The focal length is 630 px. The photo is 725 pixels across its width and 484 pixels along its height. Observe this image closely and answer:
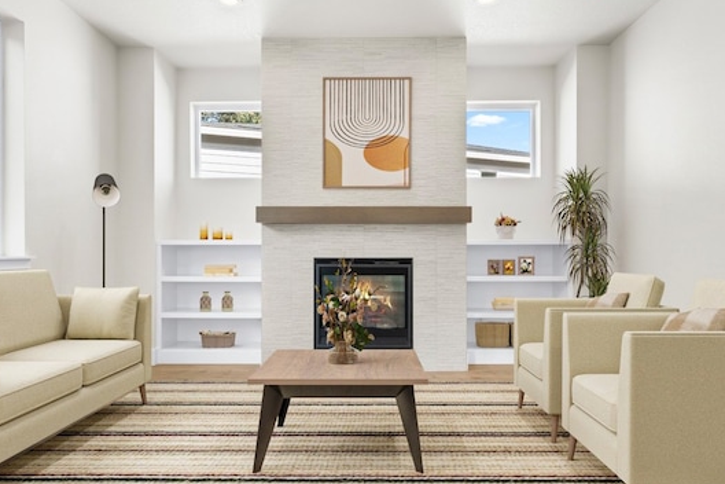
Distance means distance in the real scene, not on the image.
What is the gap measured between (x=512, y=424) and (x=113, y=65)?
4584 millimetres

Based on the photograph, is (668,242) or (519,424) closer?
(519,424)

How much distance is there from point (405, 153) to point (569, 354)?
287 cm

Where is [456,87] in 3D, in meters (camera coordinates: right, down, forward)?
(0.81, -1.33, 5.46)

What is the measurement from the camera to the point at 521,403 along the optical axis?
3989 mm

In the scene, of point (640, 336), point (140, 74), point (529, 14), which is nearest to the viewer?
point (640, 336)

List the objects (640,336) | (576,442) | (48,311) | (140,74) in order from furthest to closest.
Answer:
(140,74) → (48,311) → (576,442) → (640,336)

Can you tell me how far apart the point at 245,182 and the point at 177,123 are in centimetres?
90

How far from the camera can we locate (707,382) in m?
2.22

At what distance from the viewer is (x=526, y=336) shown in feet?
13.0

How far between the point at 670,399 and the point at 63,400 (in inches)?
106

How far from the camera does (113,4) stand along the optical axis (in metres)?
4.80

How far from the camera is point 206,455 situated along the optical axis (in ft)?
10.0

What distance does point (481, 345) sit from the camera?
5827 millimetres

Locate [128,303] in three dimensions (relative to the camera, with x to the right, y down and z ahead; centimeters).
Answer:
(-147, 38, 396)

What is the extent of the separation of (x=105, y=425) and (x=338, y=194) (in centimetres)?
269

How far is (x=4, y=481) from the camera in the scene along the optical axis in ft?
8.95

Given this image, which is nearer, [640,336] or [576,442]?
[640,336]

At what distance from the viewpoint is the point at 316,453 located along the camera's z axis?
3095 mm

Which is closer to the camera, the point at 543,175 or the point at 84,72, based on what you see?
the point at 84,72

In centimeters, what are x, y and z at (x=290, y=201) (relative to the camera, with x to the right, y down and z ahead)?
(-62, -35, 546)

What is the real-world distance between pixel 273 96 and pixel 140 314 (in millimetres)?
2329

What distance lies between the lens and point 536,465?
9.57ft
